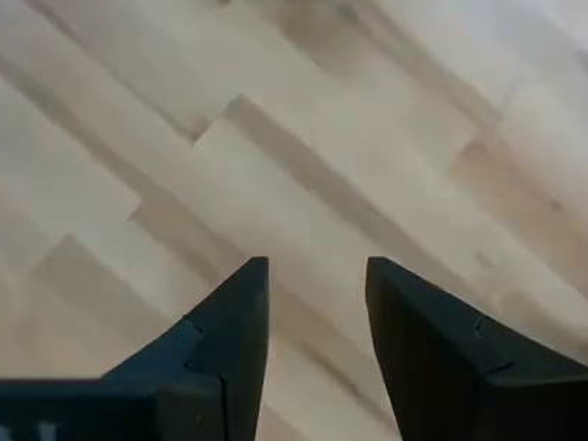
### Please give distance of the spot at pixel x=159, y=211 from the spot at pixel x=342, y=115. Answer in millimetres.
126 mm

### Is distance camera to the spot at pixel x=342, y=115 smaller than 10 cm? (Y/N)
N

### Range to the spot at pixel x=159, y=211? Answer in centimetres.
28.0 cm

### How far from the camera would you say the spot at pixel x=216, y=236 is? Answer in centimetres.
28.3 cm

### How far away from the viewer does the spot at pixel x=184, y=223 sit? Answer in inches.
11.1 in

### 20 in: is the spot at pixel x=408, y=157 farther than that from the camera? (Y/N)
N

